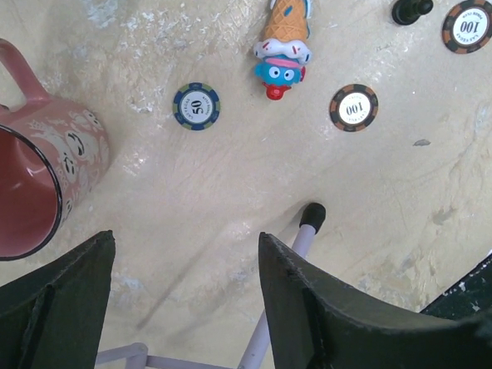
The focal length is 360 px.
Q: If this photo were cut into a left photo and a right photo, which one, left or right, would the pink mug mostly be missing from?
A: right
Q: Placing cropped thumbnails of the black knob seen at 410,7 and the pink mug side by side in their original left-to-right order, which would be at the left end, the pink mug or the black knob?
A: the pink mug
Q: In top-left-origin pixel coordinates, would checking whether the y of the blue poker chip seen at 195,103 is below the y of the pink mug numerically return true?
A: yes
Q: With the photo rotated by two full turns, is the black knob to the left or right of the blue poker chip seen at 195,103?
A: right
